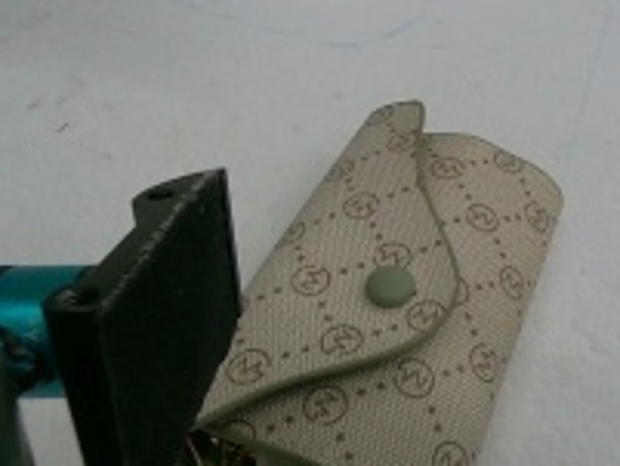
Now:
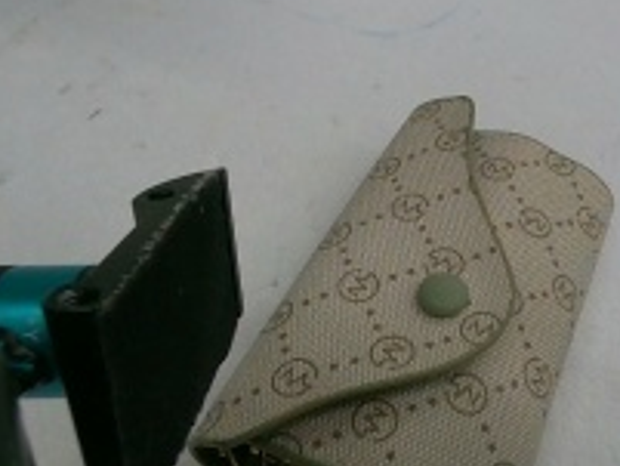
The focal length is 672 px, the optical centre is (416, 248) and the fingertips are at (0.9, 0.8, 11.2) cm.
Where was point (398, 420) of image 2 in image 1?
[347, 404]
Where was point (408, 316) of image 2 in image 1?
[357, 306]
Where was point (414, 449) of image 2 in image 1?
[363, 430]
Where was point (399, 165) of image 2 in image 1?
[352, 166]
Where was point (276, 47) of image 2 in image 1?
[239, 60]
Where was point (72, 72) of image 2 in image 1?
[41, 88]
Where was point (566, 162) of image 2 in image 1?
[515, 160]
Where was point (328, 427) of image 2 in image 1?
[281, 412]
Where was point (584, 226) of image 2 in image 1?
[531, 220]
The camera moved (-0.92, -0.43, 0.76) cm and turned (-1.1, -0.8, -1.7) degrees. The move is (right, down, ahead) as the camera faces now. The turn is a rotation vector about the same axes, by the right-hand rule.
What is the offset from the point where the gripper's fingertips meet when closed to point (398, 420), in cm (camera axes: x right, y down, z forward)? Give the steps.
In image 1: (347, 404)
Lens distortion: small
Corrected for the turn = (347, 404) rotated by (1.1, 0.8, 1.7) degrees = (352, 388)
Shift in x = 352 − 398 = -46 px
Pixels from centre = 352 − 416 = -64 px
Depth = (focal length × move right − pixels from centre × move ahead) / shift = (672 × (-0.92) − (-64) × 0.76) / (-46) = (-618.24 − (-48.64)) / (-46) = -569.6 / (-46) = 12.4 cm
Right of the camera = (x − centre x) × depth / focal length = (398 − 416) × 12.4 / 672 = -0.3 cm
Down from the camera = (y − centre y) × depth / focal length = (420 − 248) × 12.4 / 672 = 3.2 cm
Offset = (right, down, depth) − fingertips = (-0.3, 3.2, 12.4) − (0.9, 0.8, 11.2) = (-1.2, 2.4, 1.2) cm
Between the fingers? no
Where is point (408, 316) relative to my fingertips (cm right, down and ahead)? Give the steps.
In image 1: (357, 306)
Lens distortion: small
Corrected for the turn = (357, 306) rotated by (1.1, 0.8, 1.7) degrees = (365, 291)
Shift in x = 365 − 408 = -43 px
Pixels from centre = 365 − 416 = -51 px
Depth = (focal length × move right − pixels from centre × move ahead) / shift = (672 × (-0.92) − (-51) × 0.76) / (-43) = (-618.24 − (-38.76)) / (-43) = -579.48 / (-43) = 13.5 cm
Right of the camera = (x − centre x) × depth / focal length = (408 − 416) × 13.5 / 672 = -0.2 cm
Down from the camera = (y − centre y) × depth / focal length = (316 − 248) × 13.5 / 672 = 1.4 cm
Offset = (right, down, depth) − fingertips = (-0.2, 1.4, 13.5) − (0.9, 0.8, 11.2) = (-1.1, 0.6, 2.3) cm
Between the fingers? no
